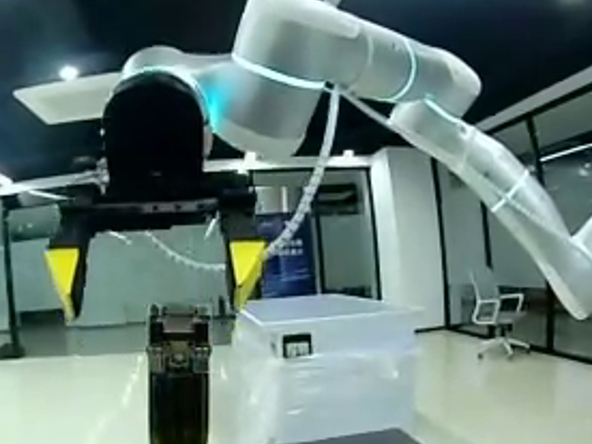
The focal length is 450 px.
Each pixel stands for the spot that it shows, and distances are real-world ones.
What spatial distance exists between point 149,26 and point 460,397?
3.57 meters

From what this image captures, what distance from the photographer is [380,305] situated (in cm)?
282.6

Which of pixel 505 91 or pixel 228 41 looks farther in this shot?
pixel 505 91

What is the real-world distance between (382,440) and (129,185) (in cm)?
55.7

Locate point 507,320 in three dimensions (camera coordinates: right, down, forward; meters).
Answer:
(2.332, 0.943, 4.439)

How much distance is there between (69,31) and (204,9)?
0.93 m

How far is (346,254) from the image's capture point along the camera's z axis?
572.4cm

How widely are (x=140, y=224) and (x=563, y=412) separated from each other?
3.33 meters

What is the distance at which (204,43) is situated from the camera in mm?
3204

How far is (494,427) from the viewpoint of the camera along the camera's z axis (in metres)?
2.53

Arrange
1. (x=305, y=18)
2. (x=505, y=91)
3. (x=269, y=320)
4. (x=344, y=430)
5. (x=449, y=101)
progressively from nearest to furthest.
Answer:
(x=305, y=18), (x=449, y=101), (x=344, y=430), (x=269, y=320), (x=505, y=91)

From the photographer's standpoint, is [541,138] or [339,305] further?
[541,138]

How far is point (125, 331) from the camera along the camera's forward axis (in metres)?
5.08

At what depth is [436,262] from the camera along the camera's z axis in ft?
18.32

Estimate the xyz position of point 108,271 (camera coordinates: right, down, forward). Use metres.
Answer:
(-2.291, 0.578, 5.178)

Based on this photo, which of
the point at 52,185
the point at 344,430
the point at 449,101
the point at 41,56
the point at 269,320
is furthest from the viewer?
the point at 52,185

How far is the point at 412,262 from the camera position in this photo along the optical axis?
214.79 inches

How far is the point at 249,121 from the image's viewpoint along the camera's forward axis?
446mm

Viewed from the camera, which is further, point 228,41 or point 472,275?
point 472,275

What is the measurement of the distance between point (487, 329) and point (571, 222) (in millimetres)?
1927

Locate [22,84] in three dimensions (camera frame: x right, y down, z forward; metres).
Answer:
(-2.168, -1.241, 3.142)

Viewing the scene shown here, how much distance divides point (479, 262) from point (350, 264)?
5.407 feet

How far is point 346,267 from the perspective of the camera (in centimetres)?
568.1
